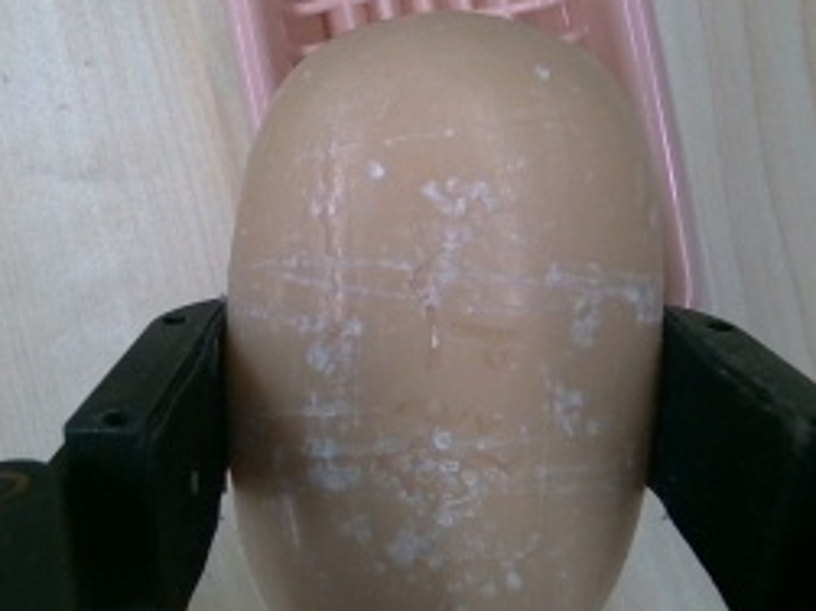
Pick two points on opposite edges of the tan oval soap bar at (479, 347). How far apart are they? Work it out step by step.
True size ≈ 5.2 cm
Edge pixels: (229, 347), (658, 347)
Size in the image = 658 - 229 = 429 px
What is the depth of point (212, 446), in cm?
8.5
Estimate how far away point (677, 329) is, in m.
0.088
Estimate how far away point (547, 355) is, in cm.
7.8
